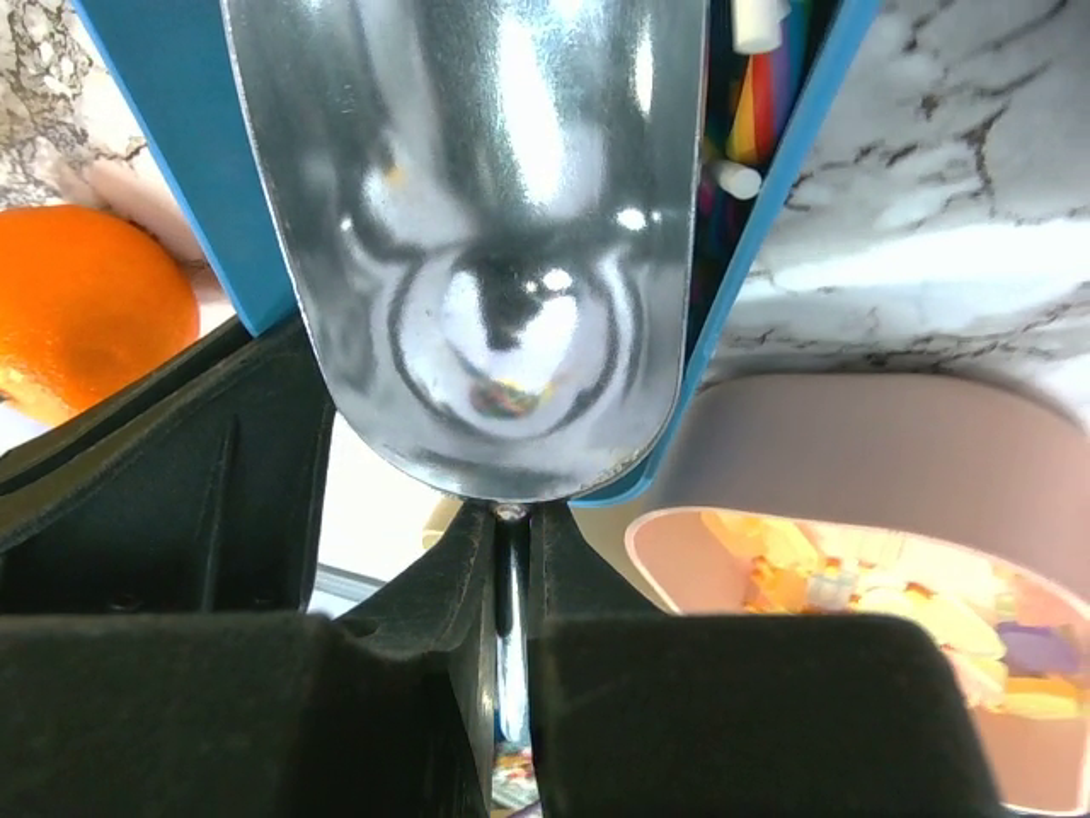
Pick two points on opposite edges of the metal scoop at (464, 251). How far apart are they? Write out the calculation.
Physical size ≈ 5.7 cm
Edges: (285, 251), (690, 251)
Size in the image = 690 − 285 = 405 px
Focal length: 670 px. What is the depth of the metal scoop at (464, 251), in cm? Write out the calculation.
Depth = focal length × physical size / size in the image = 670 × 5.7 / 405 = 9.4 cm
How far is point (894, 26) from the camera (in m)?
0.09
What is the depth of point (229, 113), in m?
0.12
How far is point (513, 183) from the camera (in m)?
0.09
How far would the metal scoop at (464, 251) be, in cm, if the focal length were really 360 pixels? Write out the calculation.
Depth = focal length × physical size / size in the image = 360 × 5.7 / 405 = 5.1 cm
